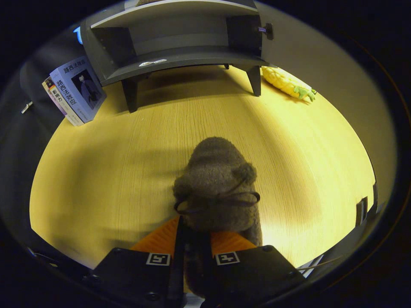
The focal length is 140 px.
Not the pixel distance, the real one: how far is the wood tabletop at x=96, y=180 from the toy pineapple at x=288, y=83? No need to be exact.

20 inches

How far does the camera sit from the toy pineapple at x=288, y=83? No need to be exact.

11 inches

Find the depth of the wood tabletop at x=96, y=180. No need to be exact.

8 inches

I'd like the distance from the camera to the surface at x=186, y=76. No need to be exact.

15 inches

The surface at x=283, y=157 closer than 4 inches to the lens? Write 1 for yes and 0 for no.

0

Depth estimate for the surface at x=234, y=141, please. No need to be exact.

9 inches

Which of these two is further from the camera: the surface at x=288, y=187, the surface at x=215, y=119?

the surface at x=215, y=119

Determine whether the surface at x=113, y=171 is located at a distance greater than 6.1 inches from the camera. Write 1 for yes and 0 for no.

1

